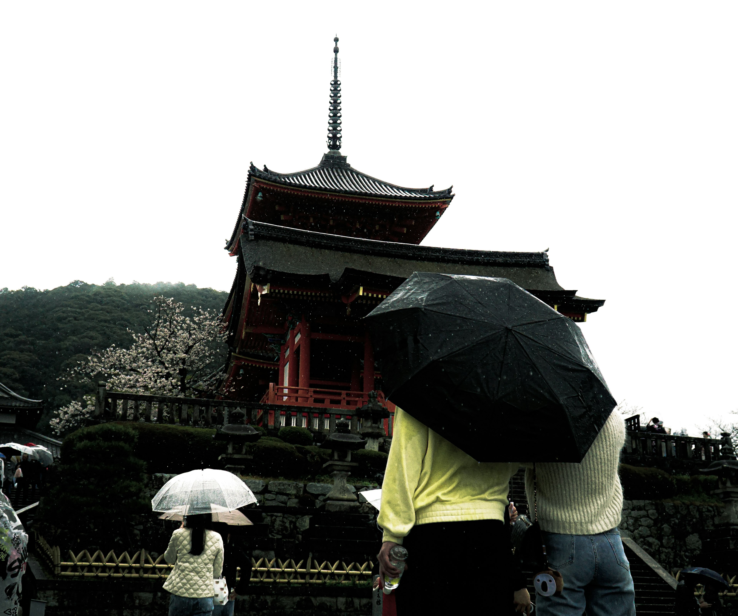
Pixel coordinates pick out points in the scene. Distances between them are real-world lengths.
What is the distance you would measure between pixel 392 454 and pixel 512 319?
0.79 metres

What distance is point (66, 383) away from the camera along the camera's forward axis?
46031mm

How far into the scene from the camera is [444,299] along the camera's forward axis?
9.89 feet

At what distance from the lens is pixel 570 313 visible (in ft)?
62.4

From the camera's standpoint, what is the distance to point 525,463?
2912 mm

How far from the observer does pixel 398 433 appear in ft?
9.16

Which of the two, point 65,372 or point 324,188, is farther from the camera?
point 65,372

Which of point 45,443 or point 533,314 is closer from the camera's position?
point 533,314

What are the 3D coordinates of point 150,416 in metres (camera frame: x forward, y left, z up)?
(13.24, 4.22, -2.10)

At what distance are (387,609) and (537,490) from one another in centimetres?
91

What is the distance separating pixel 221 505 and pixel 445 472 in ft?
14.5

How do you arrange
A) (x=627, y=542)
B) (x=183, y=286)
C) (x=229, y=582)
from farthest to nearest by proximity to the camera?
(x=183, y=286) → (x=627, y=542) → (x=229, y=582)

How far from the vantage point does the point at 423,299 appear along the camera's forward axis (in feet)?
9.80

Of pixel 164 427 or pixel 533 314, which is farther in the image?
pixel 164 427

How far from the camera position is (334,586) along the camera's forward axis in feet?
29.8

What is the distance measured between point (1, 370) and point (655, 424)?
137 feet

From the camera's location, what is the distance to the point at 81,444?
9992 millimetres

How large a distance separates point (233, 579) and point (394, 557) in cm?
401

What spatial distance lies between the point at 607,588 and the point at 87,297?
187 feet

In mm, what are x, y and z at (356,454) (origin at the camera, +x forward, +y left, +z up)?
(12508, 229, -2666)

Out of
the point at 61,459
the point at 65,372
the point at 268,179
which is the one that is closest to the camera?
the point at 61,459

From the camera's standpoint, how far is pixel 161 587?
8203mm

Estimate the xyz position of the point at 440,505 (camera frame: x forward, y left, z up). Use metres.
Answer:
(2.68, -0.28, -0.77)
